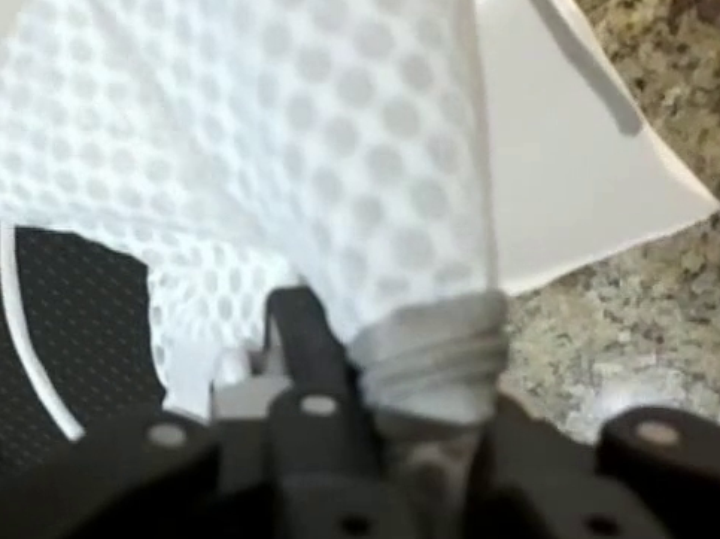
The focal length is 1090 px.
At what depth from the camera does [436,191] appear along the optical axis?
0.455 ft

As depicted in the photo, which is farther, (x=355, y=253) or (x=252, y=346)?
(x=252, y=346)

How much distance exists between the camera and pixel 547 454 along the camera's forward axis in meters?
0.124

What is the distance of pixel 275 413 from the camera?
12.8 cm

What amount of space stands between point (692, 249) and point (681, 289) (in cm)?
2.4

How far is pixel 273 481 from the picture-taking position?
0.115m

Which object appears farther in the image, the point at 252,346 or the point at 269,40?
the point at 252,346

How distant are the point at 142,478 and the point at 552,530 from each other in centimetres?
4.0

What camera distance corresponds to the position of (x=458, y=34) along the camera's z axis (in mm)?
142

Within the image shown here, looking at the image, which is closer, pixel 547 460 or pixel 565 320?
pixel 547 460

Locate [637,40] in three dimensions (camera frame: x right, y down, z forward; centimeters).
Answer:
(12.4, -10.5, 53.6)

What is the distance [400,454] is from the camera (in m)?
0.136

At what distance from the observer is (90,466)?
11.1 cm

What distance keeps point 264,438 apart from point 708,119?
1.569 ft

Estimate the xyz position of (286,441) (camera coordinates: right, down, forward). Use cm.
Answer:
(-0.8, 1.9, 12.2)

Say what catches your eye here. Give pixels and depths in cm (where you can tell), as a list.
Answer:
- open bag (573, 128)
- cloth (304, 40): 14.0 cm

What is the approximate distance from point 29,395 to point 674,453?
66.04 inches

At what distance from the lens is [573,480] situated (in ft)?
0.366
